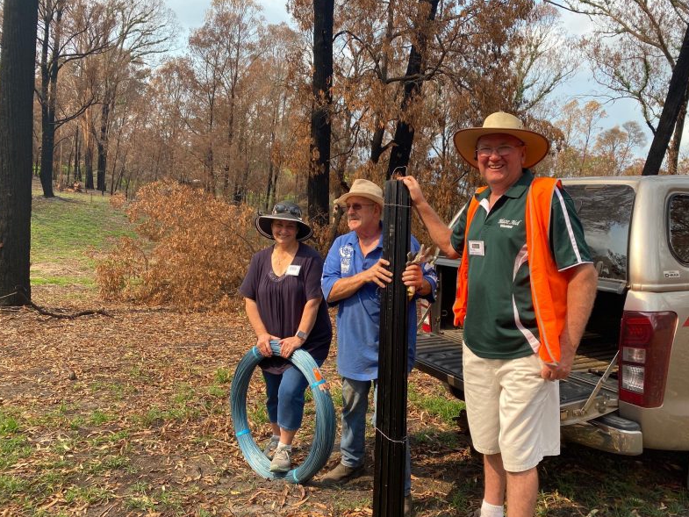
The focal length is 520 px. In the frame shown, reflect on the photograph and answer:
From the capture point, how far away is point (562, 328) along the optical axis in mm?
2304

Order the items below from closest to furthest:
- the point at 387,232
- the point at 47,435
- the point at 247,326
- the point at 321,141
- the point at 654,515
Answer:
the point at 387,232 → the point at 654,515 → the point at 47,435 → the point at 247,326 → the point at 321,141

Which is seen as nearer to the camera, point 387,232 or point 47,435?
point 387,232

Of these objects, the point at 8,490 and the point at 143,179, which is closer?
the point at 8,490

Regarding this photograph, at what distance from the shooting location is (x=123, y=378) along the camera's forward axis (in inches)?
212

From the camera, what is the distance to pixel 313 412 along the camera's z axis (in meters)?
4.75

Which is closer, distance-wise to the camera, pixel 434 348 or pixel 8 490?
pixel 8 490

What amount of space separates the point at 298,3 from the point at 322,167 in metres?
3.58

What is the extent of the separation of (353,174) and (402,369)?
9.41 m

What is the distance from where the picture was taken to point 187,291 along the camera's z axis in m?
9.62

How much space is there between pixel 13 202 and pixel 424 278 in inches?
312

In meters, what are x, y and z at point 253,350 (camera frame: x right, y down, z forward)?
(-0.63, 0.64, 3.60)

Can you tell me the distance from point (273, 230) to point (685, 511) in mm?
3180

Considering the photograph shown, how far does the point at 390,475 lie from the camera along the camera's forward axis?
8.72 ft

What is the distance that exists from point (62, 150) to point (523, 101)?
181 feet

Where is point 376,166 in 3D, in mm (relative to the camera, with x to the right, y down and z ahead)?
(658, -1917, 10774)

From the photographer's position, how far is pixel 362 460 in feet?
11.4

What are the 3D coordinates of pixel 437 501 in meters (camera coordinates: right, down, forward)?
(0.59, 1.53, 3.26)

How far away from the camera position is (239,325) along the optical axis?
850 centimetres

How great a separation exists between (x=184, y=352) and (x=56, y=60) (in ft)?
86.9

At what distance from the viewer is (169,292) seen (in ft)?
32.5

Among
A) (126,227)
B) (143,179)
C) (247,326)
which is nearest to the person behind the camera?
(247,326)

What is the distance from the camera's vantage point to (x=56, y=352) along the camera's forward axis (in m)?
6.18
